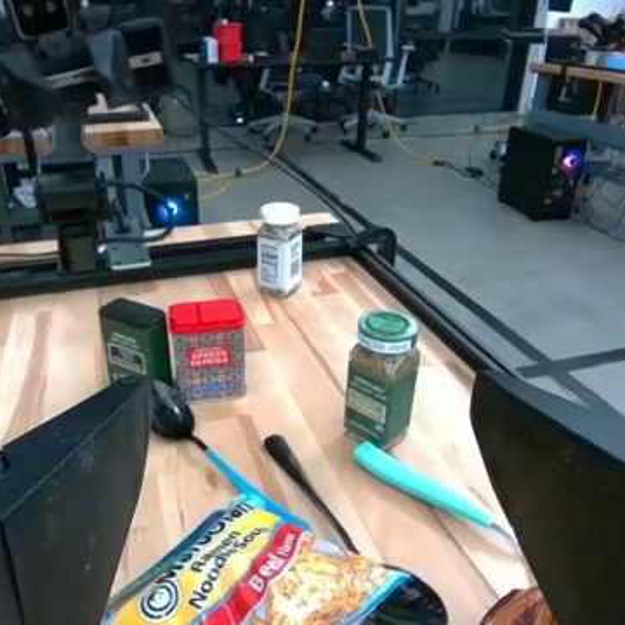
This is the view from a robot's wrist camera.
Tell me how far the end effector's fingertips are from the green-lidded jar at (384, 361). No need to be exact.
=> Roughly 0.32 m.
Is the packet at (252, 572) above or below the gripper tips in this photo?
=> The packet at (252, 572) appears below the gripper tips in the photo.
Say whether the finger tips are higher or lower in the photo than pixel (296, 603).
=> In the photo, the finger tips appear higher than pixel (296, 603).
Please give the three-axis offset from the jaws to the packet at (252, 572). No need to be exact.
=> Estimate: 0.02 m to the left, 0.18 m down and 0.14 m forward.
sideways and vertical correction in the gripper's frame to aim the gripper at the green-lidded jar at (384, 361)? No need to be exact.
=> To line the gripper up with the green-lidded jar at (384, 361) in its own frame, it should move 0.07 m to the right and 0.13 m down.
